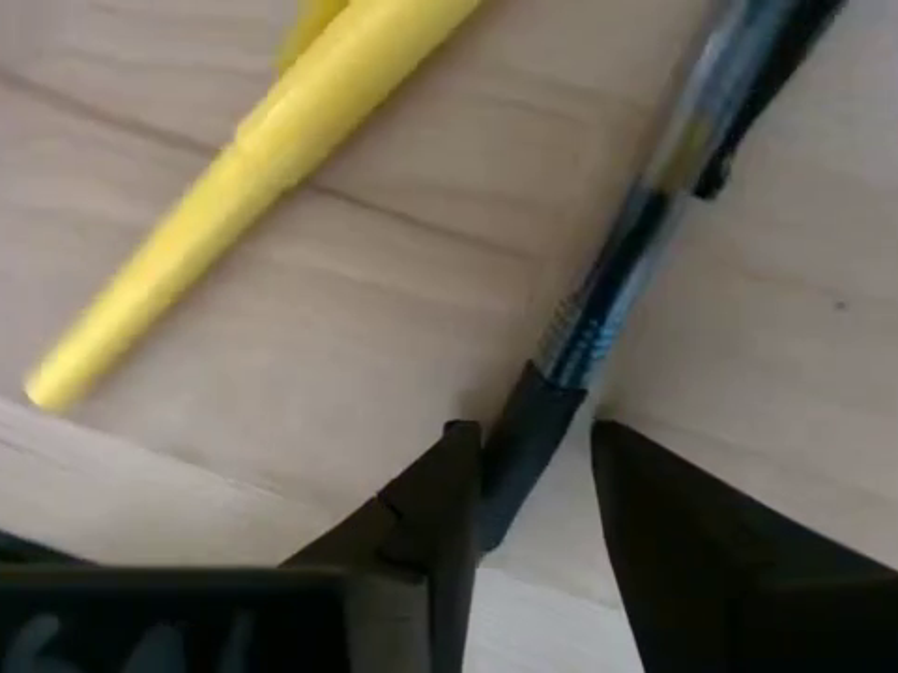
Using only one horizontal arrow key, which one, left or right, walks a crosshair from the black pen at pixel x=665, y=195 onto the yellow pen at pixel x=247, y=171? Left
In a photo editor, should I drag the black pen at pixel x=665, y=195 left or right to bring it horizontally closer to the yellow pen at pixel x=247, y=171? Left
